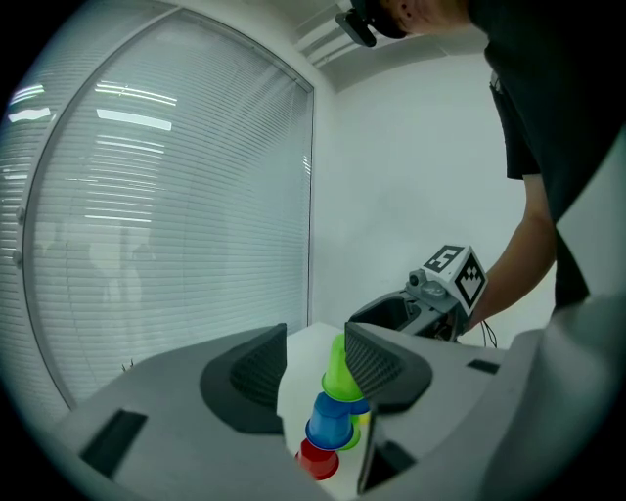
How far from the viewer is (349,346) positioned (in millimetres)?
100

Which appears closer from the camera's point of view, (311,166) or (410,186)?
(410,186)

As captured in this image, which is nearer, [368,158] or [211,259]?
[211,259]

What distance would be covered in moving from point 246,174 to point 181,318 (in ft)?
1.730

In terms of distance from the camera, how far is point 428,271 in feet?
0.613

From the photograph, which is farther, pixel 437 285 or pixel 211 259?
pixel 211 259

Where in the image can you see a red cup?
(317, 459)

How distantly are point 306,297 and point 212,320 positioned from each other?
0.444m

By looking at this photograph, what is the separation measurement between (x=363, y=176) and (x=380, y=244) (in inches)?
12.55

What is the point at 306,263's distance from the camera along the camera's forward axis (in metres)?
0.737

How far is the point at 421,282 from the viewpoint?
0.191 metres

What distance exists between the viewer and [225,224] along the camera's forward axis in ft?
1.444

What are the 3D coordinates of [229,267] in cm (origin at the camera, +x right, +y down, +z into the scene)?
(-27.9, 5.9, 45.2)

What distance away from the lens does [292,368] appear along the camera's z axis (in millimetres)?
360

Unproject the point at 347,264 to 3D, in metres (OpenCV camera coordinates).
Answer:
(0.155, 0.066, 0.646)

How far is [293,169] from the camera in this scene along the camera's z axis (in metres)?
0.675

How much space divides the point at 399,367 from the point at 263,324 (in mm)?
601

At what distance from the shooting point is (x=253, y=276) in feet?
1.721
